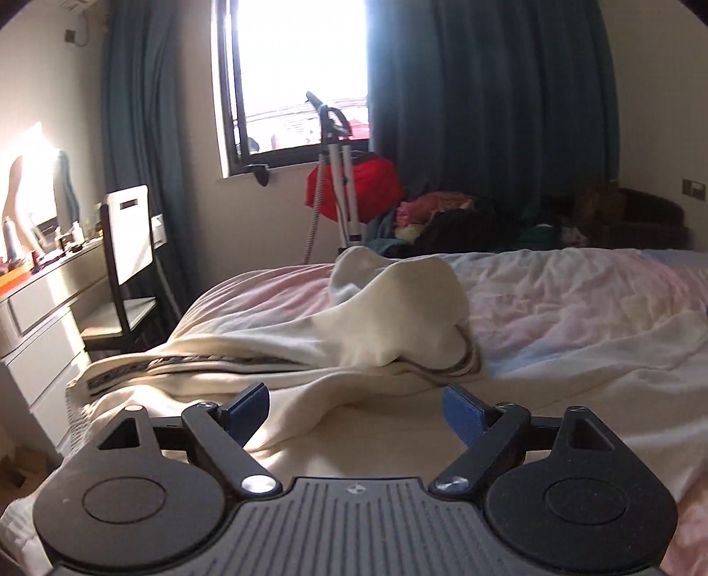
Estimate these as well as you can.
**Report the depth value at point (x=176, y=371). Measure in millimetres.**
352 mm

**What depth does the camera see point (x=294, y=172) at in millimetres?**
1583 mm

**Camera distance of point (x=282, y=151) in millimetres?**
1599 mm

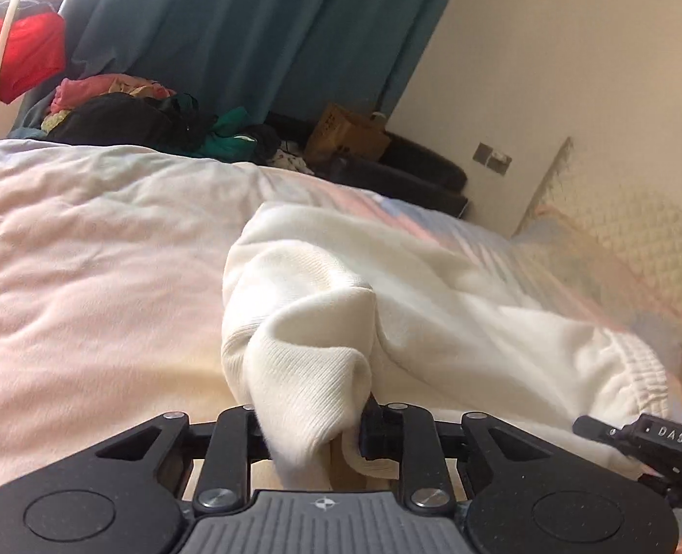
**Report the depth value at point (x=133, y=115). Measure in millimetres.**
652 mm

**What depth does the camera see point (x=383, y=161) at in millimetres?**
1569 mm

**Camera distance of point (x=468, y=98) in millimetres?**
1424 mm

